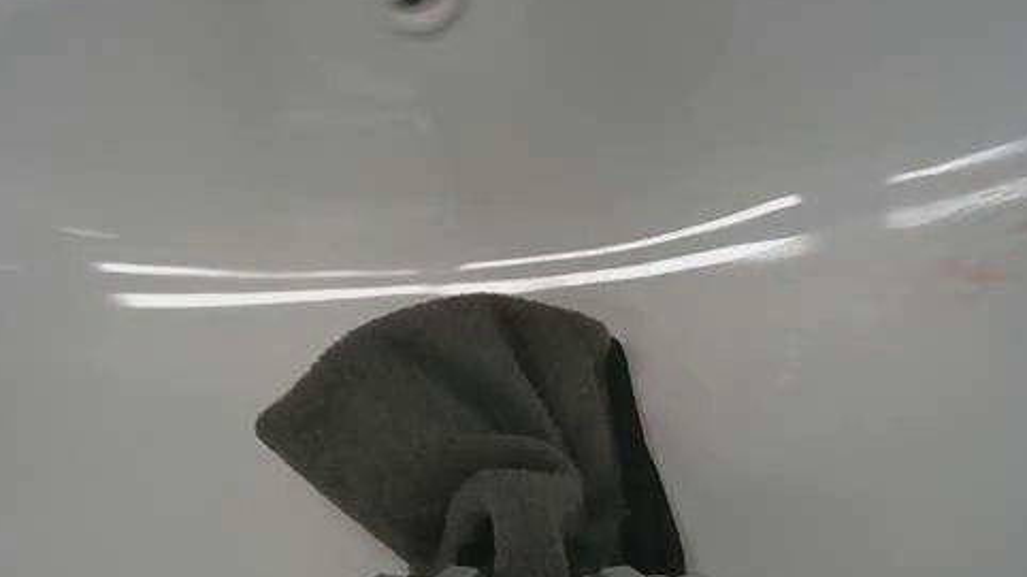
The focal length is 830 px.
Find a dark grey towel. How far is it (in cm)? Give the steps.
Location: (467, 424)
Opposite edges: (339, 505), (635, 416)
Apparent size = sqrt((635 - 339)^2 + (505 - 416)^2) = 309 px
Actual size: about 7.8 cm
Depth = focal length * actual size / apparent size = 830 * 7.8 / 309 = 21.0 cm
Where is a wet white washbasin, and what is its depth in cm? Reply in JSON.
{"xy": [819, 118], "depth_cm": 21.3}
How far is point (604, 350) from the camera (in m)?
0.214
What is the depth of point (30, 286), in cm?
28.7
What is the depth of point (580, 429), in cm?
20.4
